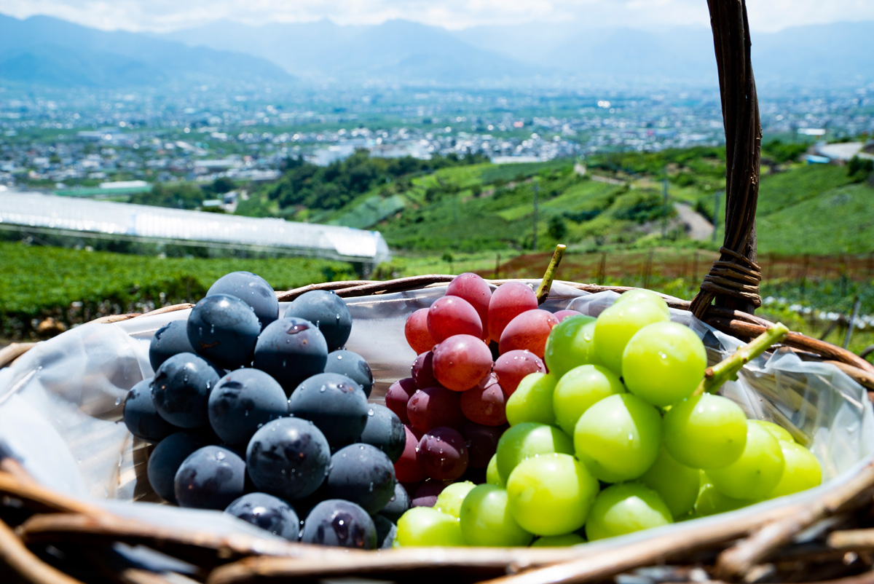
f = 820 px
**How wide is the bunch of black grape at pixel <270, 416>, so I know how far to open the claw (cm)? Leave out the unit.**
10.0

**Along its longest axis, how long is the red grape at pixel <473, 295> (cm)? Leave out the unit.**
2.9

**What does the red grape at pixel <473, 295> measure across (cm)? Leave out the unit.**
1.8

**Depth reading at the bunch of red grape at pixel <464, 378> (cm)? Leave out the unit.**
31.4

